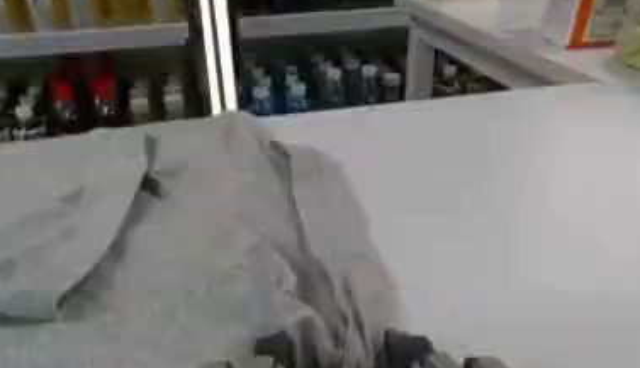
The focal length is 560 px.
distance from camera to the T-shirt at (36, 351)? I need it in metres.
0.217 metres

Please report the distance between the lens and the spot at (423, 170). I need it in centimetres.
35.7 centimetres

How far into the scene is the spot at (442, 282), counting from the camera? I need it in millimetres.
259 millimetres

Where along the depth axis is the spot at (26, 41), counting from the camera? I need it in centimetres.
103.7 centimetres

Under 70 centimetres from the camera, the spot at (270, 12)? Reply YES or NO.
NO

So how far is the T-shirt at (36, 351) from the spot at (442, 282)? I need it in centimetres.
17.5 centimetres

